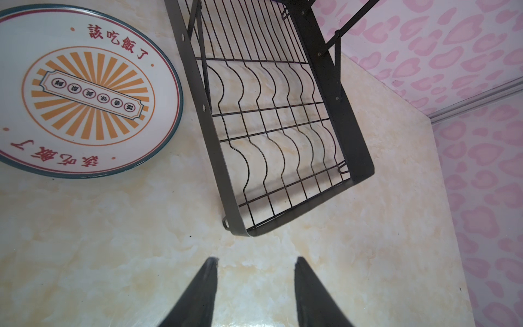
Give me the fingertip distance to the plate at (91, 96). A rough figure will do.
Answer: 27 centimetres.
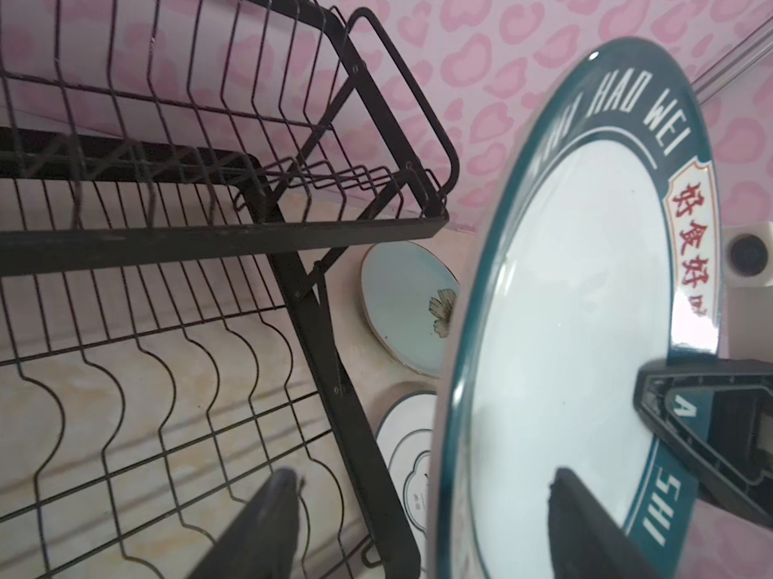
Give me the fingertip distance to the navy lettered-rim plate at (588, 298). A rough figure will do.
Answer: 9 centimetres.
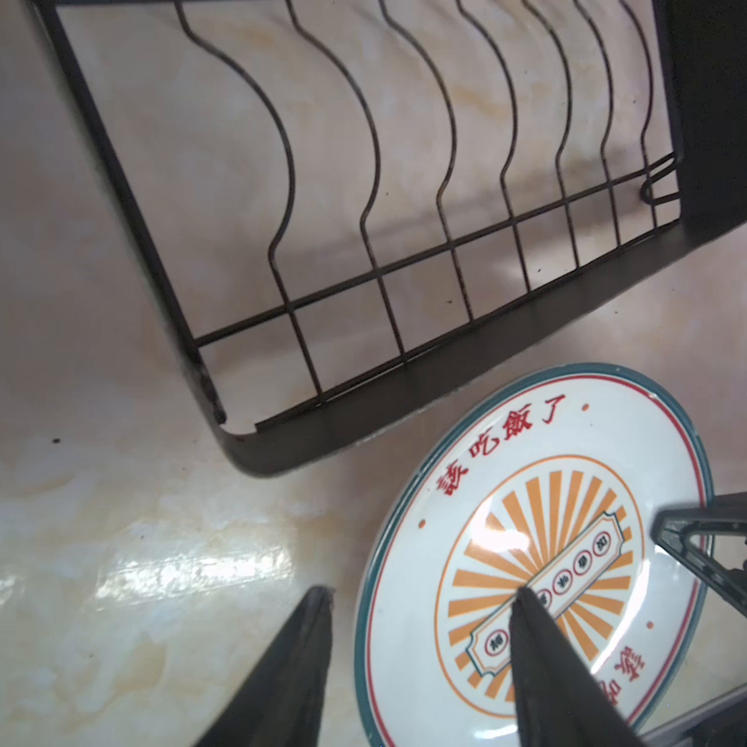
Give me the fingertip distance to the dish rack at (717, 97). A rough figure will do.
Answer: 27 centimetres.
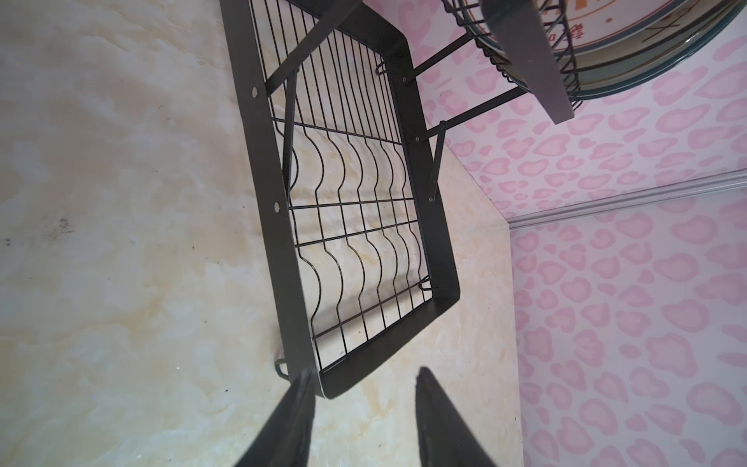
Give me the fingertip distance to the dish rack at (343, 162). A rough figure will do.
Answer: 29 centimetres.
